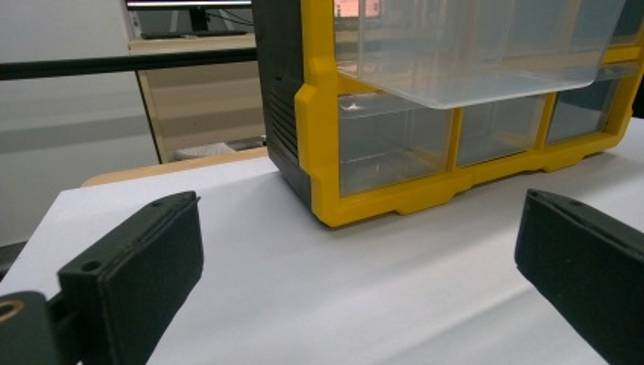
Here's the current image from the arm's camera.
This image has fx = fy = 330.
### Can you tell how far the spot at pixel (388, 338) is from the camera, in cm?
17.2 cm.

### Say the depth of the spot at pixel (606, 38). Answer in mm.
174 mm.

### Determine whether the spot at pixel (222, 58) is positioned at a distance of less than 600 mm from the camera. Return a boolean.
False

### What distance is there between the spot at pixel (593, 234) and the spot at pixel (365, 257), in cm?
17.3 cm.

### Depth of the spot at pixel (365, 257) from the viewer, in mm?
233 mm.

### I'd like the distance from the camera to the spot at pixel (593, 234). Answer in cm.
6.7 cm.

